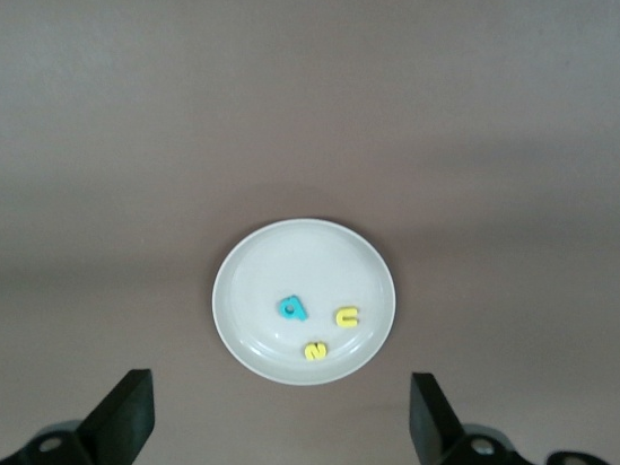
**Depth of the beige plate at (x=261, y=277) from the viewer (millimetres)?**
485

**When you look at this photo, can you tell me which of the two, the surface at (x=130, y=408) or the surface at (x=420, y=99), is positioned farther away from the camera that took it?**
surface at (x=420, y=99)

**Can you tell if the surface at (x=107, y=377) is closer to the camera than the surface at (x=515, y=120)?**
no

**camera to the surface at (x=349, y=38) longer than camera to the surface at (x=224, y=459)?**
no

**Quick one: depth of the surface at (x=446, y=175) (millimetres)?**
455

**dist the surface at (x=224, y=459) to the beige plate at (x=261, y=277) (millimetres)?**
262

